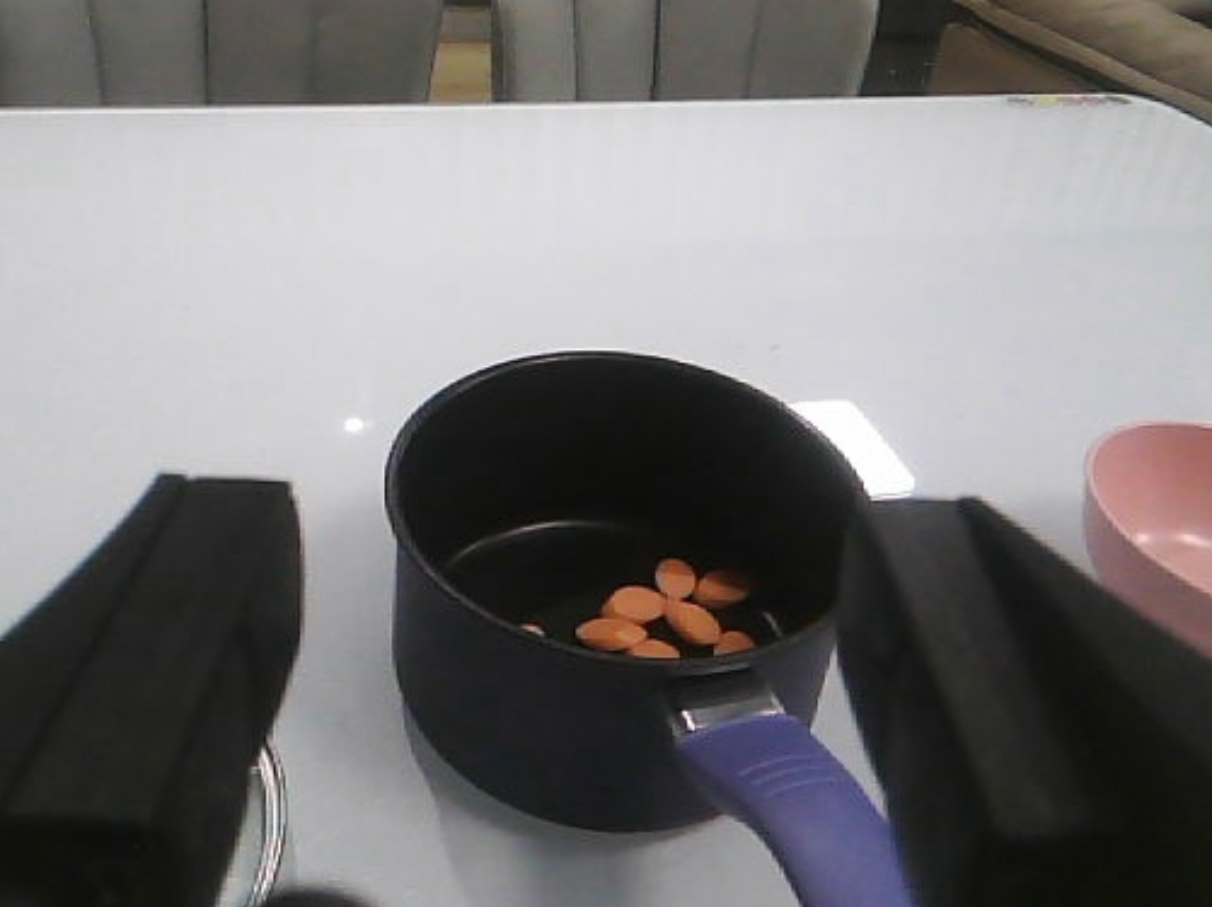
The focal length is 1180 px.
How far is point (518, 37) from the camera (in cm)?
129.9
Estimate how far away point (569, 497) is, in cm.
50.5
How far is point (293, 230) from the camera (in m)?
0.745
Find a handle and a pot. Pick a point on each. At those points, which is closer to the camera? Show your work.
Handle: pixel (760, 765), depth ≈ 30.9 cm
Pot: pixel (552, 475), depth ≈ 49.7 cm
Compare the depths: 30.9 < 49.7
Closer to the camera: handle
